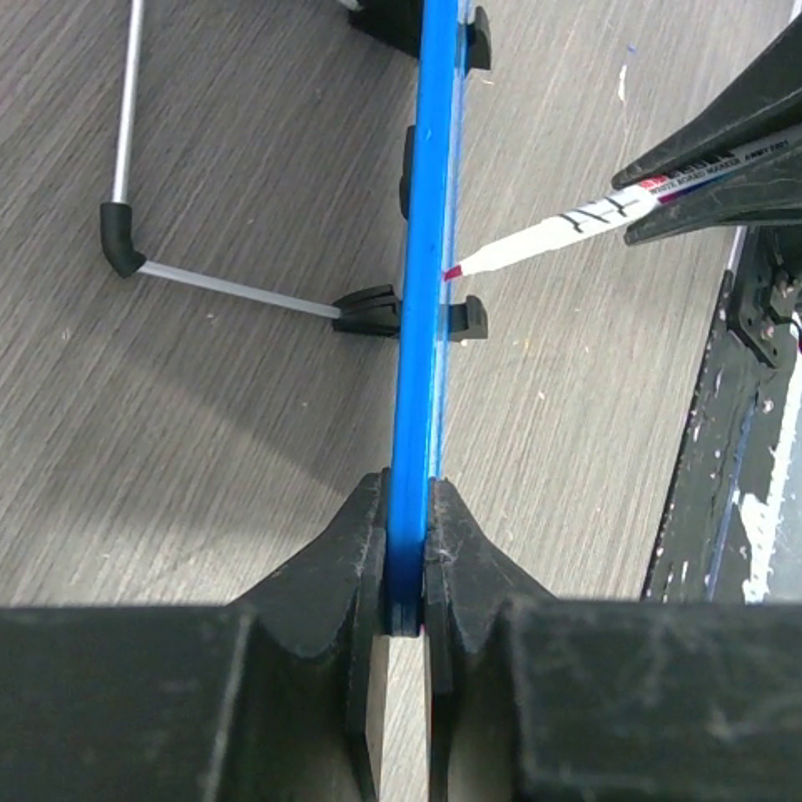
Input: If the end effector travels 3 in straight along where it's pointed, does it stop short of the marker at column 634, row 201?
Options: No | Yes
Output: Yes
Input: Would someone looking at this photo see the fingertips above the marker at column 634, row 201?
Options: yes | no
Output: no
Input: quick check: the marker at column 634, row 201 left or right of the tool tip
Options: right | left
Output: right
